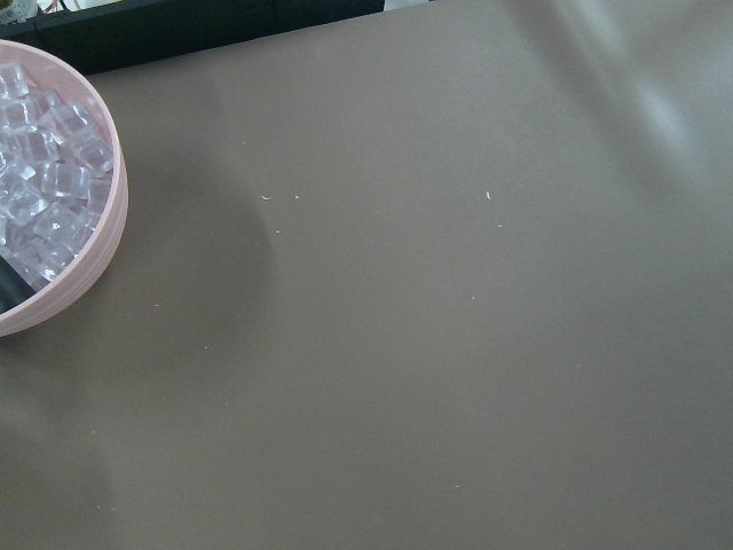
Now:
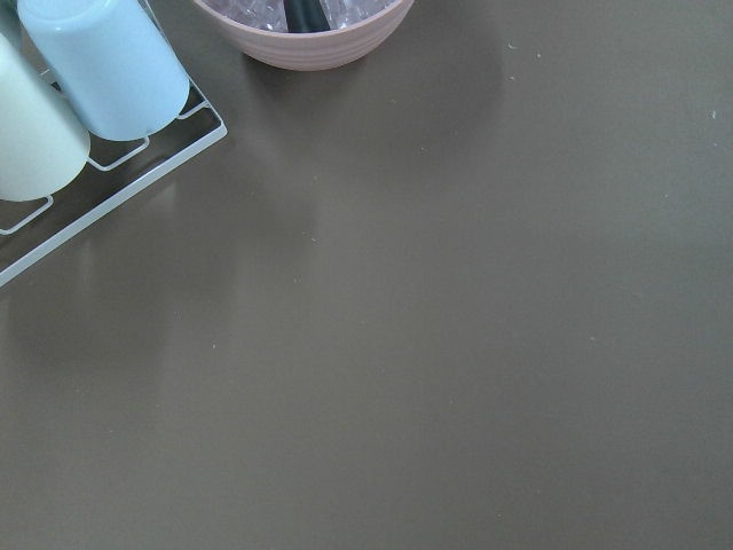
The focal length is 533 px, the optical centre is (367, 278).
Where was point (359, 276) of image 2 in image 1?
[182, 530]
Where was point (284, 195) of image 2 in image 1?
[62, 469]
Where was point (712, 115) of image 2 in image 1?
[487, 196]
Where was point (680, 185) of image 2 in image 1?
[483, 280]
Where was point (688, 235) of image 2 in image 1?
[509, 330]
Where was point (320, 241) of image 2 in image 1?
[122, 507]
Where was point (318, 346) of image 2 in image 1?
out of view
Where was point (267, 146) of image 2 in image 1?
[23, 416]
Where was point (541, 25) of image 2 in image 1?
[289, 164]
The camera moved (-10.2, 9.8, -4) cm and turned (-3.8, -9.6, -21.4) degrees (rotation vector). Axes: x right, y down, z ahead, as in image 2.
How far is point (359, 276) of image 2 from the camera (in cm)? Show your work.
In image 1: (182, 530)
Lens distortion: small
With the camera's turn undone = (182, 530) rotated by (3.8, 9.6, 21.4) degrees = (213, 415)
Parallax in x = 213 − 359 = -146 px
Pixels from centre = 213 − 367 = -154 px
Depth = (focal length × move right − pixels from centre × move ahead) ÷ parallax = (533 × (-10.2) − (-154) × (-4)) ÷ (-146) = (-5436.6 − 616) ÷ (-146) = -6052.6 ÷ (-146) = 41.5 cm
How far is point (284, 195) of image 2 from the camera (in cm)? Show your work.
In image 1: (62, 469)
Lens distortion: small
With the camera's turn undone = (62, 469) rotated by (3.8, 9.6, 21.4) degrees = (136, 321)
Parallax in x = 136 − 284 = -148 px
Pixels from centre = 136 − 367 = -231 px
Depth = (focal length × move right − pixels from centre × move ahead) ÷ parallax = (533 × (-10.2) − (-231) × (-4)) ÷ (-148) = (-5436.6 − 924) ÷ (-148) = -6360.6 ÷ (-148) = 43.0 cm
